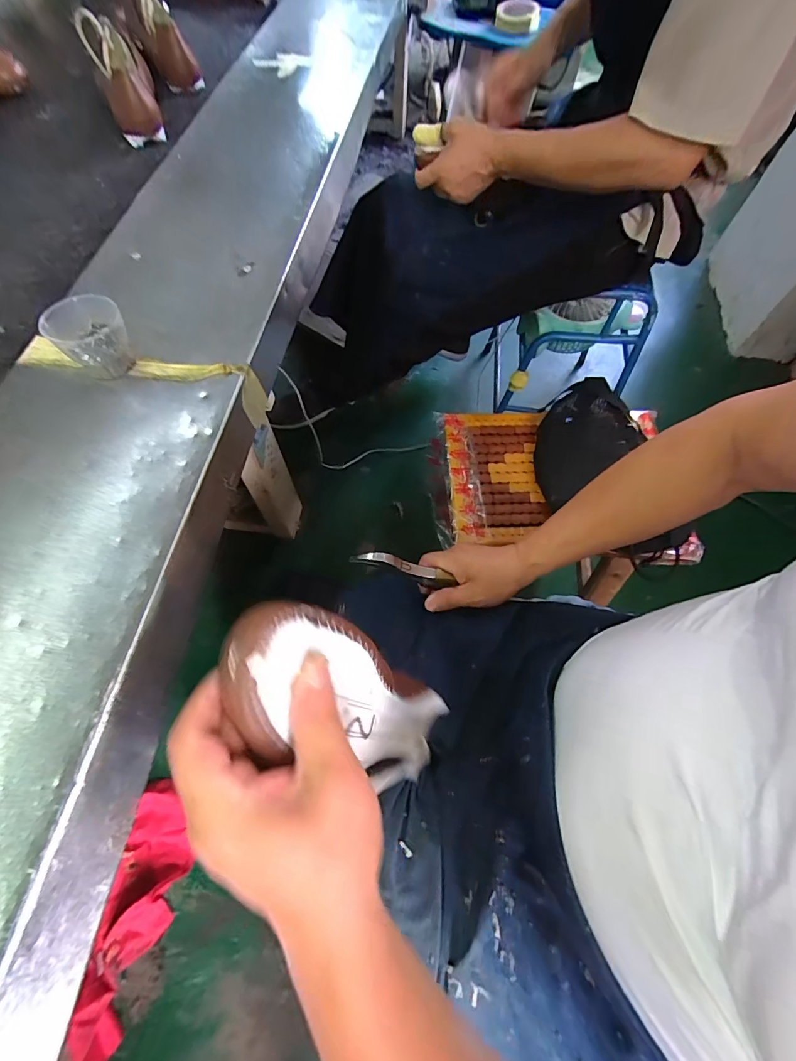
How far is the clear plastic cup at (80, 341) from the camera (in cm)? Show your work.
Endpoints: (39, 335), (128, 335)
Real size ≈ 8.3 cm
Size in pixels = 128 - 39 = 89 px
Focal length ≈ 420 px
Depth = focal length × real size / size in pixels = 420 × 8.3 / 89 = 39.2 cm
